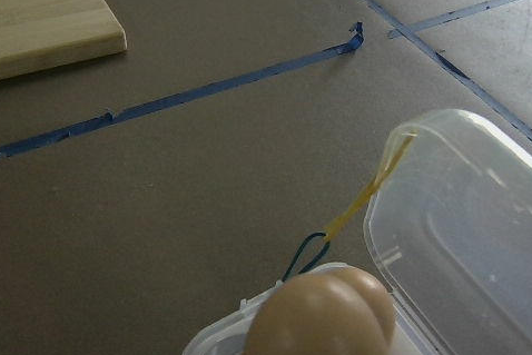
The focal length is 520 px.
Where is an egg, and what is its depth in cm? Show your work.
Position in the image: (315, 349)
Edges: (246, 339), (383, 339)
Apparent size = 383 − 246 = 137 px
Actual size ≈ 4.0 cm
Depth = focal length × actual size ÷ apparent size = 520 × 4.0 ÷ 137 = 15.2 cm
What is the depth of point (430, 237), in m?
0.23
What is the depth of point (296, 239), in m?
0.29
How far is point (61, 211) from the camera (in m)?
0.29
